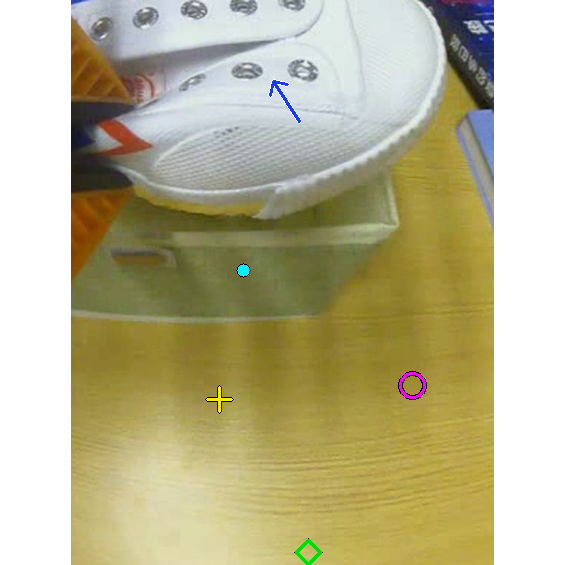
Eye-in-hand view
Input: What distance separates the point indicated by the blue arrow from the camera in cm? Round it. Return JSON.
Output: {"result_cm": 12}
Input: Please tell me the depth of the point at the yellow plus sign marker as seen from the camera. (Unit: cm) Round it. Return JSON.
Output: {"result_cm": 37}
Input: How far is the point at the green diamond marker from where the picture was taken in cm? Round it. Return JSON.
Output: {"result_cm": 33}
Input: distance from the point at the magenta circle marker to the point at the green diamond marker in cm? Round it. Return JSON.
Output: {"result_cm": 17}
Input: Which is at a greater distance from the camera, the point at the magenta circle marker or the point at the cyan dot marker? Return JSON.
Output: {"result": "point at the magenta circle marker"}
